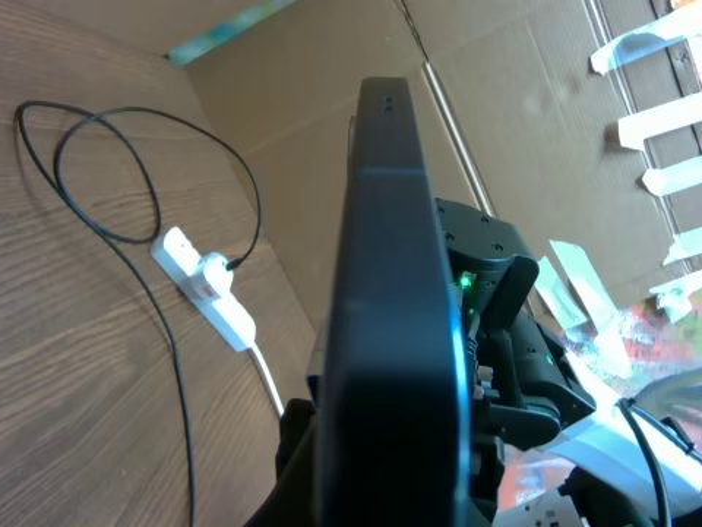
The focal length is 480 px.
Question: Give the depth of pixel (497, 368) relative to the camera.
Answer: Around 273 mm.

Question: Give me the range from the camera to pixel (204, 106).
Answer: Around 979 mm.

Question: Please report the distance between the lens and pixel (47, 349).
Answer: Around 416 mm.

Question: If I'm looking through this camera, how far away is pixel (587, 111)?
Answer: Around 871 mm.

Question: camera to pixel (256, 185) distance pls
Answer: Around 988 mm.

